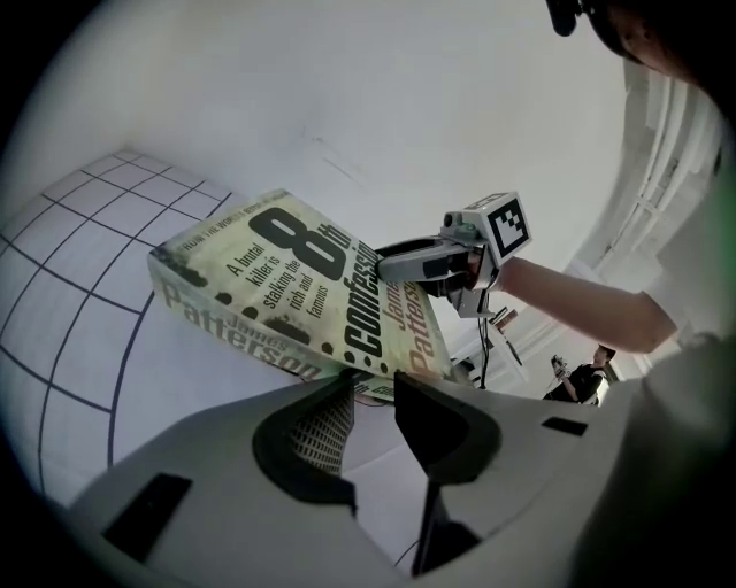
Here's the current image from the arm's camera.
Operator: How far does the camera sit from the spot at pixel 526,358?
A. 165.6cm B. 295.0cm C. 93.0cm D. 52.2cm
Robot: A
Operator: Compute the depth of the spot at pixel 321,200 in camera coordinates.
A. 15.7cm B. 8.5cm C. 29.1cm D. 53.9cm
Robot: C
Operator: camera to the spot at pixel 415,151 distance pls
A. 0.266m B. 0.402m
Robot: A
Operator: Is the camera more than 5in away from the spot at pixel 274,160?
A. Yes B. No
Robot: A
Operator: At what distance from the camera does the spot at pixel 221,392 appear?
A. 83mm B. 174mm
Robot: A
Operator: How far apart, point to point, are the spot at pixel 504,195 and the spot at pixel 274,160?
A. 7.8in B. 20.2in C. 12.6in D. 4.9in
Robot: C
